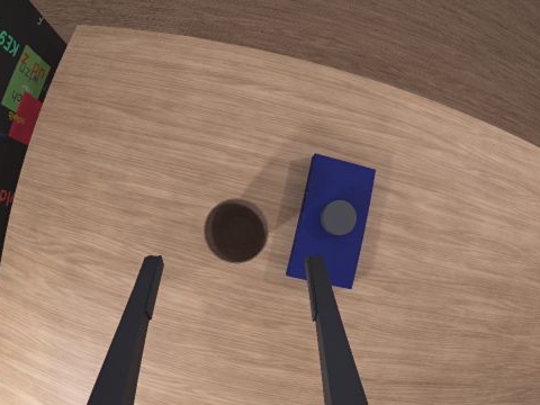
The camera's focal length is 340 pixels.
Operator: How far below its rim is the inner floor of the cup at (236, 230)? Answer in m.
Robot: ~0.065 m.
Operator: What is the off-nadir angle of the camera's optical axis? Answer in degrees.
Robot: ~7°.
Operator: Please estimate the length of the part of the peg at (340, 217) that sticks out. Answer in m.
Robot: ~0.015 m.
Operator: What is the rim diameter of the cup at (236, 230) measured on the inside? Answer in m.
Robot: ~0.063 m.
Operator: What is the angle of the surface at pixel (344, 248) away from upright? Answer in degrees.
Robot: ~90°.
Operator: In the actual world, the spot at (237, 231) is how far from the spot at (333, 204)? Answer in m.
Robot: ~0.117 m.
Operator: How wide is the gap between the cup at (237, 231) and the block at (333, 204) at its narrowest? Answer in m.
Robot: ~0.040 m.
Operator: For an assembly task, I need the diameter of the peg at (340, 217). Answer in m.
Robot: ~0.040 m.
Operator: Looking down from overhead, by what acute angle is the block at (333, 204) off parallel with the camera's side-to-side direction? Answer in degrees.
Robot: ~77°.
